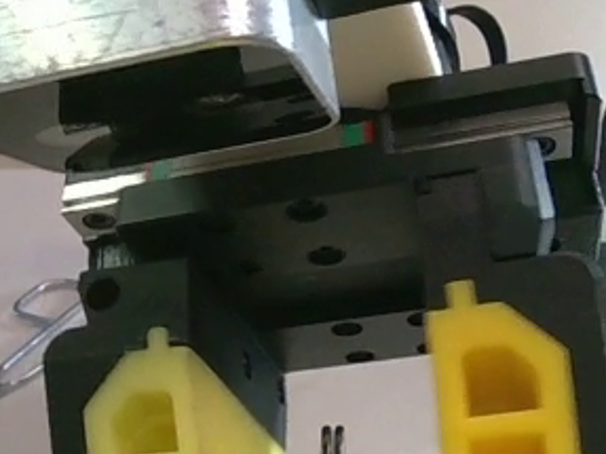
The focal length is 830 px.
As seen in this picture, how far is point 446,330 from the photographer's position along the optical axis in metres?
0.120

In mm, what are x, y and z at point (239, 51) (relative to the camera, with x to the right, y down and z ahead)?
(-7, -18, 87)

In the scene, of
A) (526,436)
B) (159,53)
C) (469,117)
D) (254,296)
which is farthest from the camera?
(254,296)

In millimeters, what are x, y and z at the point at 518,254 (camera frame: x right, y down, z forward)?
(32, 4, 122)

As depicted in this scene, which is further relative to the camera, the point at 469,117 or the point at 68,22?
the point at 469,117

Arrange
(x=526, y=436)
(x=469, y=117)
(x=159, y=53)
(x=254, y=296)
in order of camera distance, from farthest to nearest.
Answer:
(x=254, y=296) → (x=469, y=117) → (x=526, y=436) → (x=159, y=53)

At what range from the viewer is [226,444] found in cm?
13.9

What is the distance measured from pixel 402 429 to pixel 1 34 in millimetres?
338

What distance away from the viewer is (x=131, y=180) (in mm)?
144

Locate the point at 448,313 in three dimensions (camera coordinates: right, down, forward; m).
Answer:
(0.021, 0.013, 0.121)

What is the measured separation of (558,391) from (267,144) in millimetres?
60

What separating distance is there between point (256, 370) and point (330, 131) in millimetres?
53

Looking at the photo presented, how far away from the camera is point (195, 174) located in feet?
0.461

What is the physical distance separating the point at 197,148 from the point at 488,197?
0.046 m

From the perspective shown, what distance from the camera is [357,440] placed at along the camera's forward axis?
0.388 meters

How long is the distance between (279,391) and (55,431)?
6.2 centimetres

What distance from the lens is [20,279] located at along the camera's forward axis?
54.4cm

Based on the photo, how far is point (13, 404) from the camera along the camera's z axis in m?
0.431

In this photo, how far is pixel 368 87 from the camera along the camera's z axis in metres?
0.141

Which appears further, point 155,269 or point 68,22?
point 155,269

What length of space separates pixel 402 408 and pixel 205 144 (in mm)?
299

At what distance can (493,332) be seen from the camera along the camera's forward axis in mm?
119

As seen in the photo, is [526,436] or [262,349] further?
[262,349]
